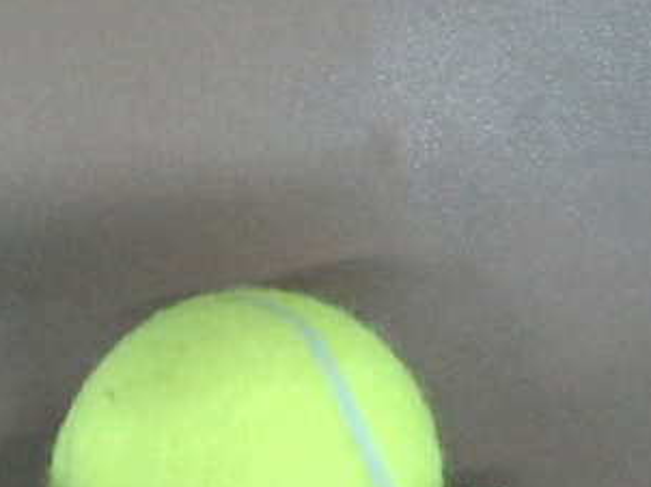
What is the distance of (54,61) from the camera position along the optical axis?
0.175 metres

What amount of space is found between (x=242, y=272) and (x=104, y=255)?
0.030m

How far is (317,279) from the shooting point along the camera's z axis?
0.181 metres

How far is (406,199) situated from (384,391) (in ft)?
0.166

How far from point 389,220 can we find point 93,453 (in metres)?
0.078

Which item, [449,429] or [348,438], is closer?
[348,438]

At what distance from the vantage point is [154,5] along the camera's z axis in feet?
0.572

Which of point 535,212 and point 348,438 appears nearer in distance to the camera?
point 348,438

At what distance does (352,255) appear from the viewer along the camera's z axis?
0.181 meters

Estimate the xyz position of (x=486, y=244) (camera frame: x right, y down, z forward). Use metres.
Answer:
(0.034, 0.000, 0.182)

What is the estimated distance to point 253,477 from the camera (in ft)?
0.436

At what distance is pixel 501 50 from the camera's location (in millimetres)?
178

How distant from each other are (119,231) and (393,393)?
71mm

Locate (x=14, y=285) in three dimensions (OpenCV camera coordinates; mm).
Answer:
(-68, 9, 179)

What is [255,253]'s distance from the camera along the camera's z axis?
0.180m

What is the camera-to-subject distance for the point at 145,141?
177 millimetres

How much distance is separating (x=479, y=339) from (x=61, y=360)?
91 millimetres

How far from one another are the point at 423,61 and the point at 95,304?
88 millimetres

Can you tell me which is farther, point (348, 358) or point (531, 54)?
point (531, 54)

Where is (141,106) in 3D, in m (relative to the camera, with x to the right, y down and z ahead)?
(-0.040, -0.029, 0.176)

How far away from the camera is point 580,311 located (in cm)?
18.4
